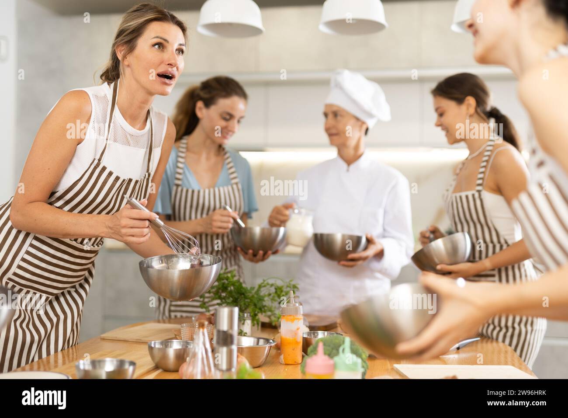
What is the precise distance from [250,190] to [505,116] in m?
1.18

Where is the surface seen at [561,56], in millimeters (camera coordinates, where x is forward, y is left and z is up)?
(790, -395, 217)

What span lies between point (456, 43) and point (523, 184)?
167 centimetres

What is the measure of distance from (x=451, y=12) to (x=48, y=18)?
2.54 m

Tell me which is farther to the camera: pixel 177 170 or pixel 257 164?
pixel 257 164

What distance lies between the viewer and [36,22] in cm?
350

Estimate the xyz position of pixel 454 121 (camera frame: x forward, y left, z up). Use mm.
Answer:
(2229, -684, 352)

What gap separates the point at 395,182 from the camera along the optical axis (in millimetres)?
2449

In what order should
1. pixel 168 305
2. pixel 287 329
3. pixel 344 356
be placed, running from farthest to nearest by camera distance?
pixel 168 305 > pixel 287 329 > pixel 344 356

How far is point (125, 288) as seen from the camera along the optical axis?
11.7ft

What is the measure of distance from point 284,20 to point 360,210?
160 centimetres

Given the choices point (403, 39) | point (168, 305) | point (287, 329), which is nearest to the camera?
point (287, 329)

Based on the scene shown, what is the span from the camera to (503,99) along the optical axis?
3.36m

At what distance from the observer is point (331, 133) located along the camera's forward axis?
8.30 ft

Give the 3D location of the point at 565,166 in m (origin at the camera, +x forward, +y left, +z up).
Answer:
(0.73, -0.37, 0.06)

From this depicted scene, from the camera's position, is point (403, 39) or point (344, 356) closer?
point (344, 356)

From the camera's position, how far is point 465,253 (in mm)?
1825

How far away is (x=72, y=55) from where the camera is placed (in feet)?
12.3

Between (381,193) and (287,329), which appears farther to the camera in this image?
(381,193)

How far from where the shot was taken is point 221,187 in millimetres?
2531

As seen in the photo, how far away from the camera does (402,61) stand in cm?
336

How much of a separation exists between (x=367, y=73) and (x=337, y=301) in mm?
1582

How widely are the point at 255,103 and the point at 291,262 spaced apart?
42.2 inches
